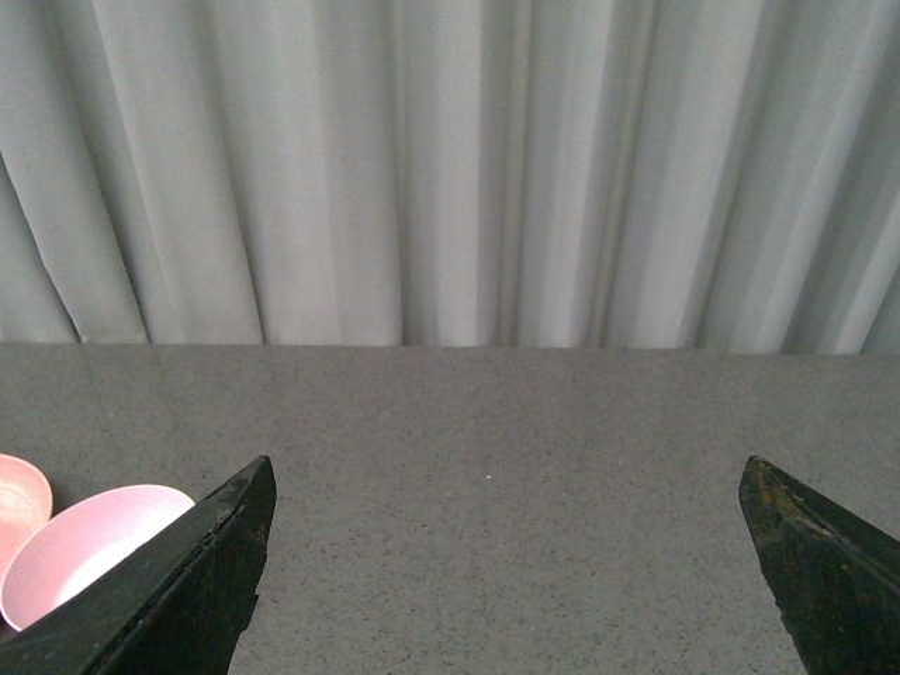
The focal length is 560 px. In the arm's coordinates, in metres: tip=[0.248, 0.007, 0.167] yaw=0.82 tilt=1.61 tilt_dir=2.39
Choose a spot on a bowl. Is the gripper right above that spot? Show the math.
Bowl: at (101, 530)
Spot straight below the gripper: below the image
Offset right in the image ≈ -0.278 m
Offset up in the image ≈ 0.226 m
Image right, in the arm's axes = (cos(yaw), sin(yaw)) = (cos(0.82), sin(0.82)) = (0.682, 0.731)
Image up, in the arm's axes = (-sin(yaw), cos(yaw)) = (-0.731, 0.682)
Move = offset right × image right + offset up × image up = -0.278 × (0.682, 0.731) + 0.226 × (-0.731, 0.682) = (-0.355, -0.049) m
Target = tip + move = (0.248, 0.007) + (-0.355, -0.049) = (-0.107, -0.042) m
Distance to move = √((-0.355)² + (-0.049)²) = 0.358 m
Lined up (within 0.02 m)? 0.358 ≥ 0.02, so no
